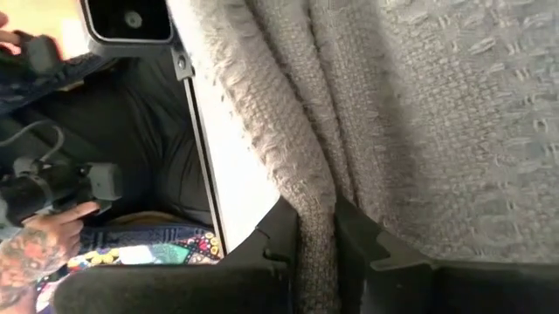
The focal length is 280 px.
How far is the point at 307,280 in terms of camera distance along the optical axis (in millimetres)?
84

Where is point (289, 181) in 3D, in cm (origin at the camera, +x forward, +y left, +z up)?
(8.8, -0.3, -0.7)

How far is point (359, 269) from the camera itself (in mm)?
67

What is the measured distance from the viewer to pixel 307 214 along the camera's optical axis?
8.7 centimetres

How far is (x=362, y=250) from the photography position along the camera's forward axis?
2.57 inches

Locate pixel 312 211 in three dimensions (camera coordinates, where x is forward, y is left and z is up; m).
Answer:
(0.087, -0.010, -0.016)

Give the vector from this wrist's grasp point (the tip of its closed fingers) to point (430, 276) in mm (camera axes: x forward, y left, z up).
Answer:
(-68, -12, 1)

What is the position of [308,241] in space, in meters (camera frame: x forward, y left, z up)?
(0.085, -0.009, -0.025)

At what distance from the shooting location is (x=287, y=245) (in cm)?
6.7

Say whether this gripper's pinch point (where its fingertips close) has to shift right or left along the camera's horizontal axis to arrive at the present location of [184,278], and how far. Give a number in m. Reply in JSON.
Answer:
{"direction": "left", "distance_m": 0.022}

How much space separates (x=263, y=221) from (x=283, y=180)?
0.050 feet

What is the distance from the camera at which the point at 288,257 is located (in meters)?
0.06

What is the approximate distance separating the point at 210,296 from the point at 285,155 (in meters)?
0.06

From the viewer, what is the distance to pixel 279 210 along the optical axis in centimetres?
8.7

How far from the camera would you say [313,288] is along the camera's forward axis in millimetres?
84

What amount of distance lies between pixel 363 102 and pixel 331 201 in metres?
0.04

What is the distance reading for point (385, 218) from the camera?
4.48 inches

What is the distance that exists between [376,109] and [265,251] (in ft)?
0.24

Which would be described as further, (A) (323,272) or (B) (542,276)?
(A) (323,272)

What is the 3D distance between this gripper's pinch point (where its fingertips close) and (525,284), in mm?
77

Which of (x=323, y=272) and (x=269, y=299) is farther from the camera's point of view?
(x=323, y=272)

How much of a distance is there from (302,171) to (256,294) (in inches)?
2.23

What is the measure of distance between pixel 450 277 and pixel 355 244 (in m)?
0.03
